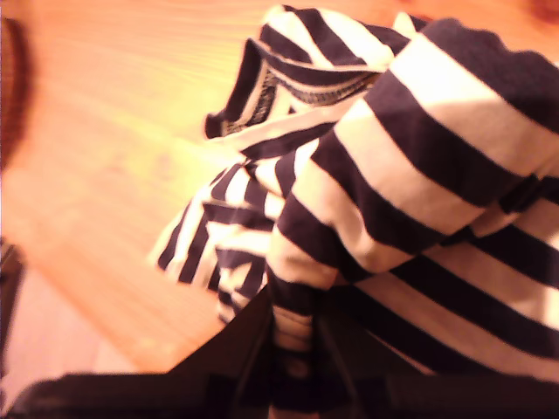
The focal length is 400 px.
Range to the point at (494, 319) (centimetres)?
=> Roughly 14.0 cm from the viewpoint.
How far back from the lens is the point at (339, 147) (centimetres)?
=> 10.3 cm.
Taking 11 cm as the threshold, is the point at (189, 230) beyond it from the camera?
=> Yes.
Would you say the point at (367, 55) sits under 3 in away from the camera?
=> No.
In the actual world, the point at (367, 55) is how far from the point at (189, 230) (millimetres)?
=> Roughly 146 mm in a straight line.
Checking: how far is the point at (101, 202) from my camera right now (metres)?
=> Roughly 0.340 m.
